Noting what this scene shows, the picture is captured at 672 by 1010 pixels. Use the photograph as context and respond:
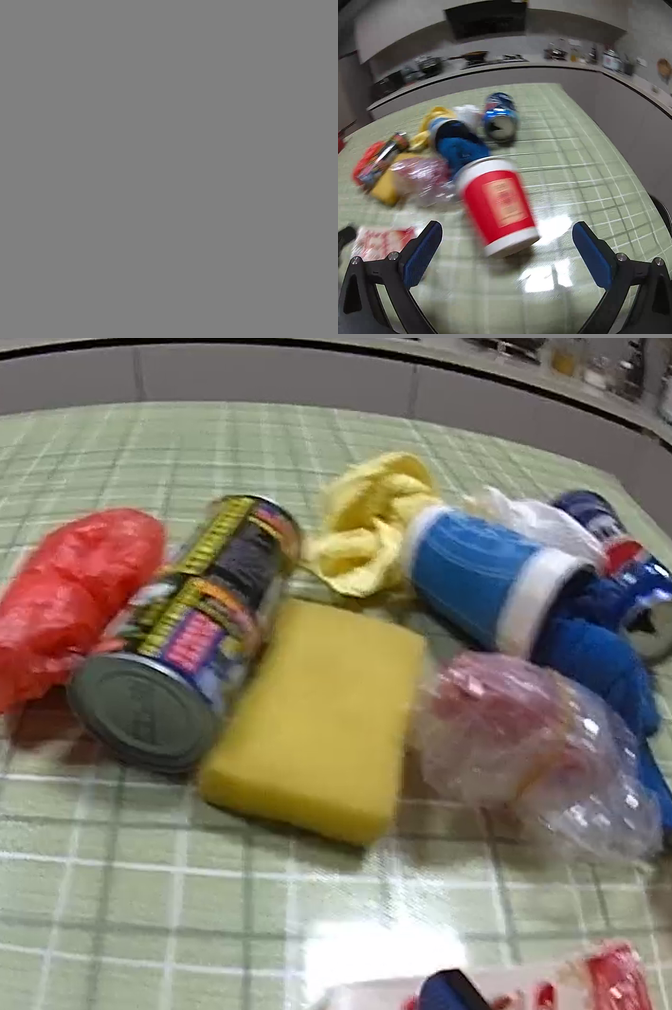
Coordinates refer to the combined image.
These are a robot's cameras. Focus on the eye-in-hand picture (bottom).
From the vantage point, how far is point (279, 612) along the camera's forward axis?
0.803 feet

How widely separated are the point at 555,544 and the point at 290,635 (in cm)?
15.9

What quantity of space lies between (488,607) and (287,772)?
12.5 cm

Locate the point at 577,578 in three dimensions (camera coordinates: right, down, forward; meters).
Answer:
(0.110, -0.046, 0.244)

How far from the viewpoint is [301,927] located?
0.548 ft

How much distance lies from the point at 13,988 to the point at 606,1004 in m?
0.179

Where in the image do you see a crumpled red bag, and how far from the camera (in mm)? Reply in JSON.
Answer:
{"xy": [62, 608], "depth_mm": 193}

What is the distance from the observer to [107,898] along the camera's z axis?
0.161 meters

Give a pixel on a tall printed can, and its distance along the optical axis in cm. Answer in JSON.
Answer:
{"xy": [186, 635], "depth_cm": 18.7}

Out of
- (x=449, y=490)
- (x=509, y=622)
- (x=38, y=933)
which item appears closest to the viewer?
(x=38, y=933)

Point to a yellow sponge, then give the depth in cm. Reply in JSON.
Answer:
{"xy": [313, 720], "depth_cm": 20.4}

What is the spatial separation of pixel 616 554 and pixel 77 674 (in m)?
0.282

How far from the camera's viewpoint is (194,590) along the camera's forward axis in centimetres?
20.3

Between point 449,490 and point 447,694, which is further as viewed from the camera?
point 449,490

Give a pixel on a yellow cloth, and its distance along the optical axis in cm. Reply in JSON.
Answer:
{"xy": [367, 526], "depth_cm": 31.0}

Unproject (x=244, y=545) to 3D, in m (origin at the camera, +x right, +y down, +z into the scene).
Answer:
(-0.035, -0.053, 0.235)

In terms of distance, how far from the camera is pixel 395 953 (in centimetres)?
16.7

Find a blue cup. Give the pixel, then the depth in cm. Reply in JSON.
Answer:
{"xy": [490, 573], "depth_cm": 25.2}

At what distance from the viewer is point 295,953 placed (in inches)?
6.31

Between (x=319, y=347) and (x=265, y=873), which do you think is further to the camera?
(x=319, y=347)

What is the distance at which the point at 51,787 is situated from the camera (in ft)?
0.616

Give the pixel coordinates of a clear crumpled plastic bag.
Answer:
(528,739)

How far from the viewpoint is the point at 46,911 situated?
0.499 ft
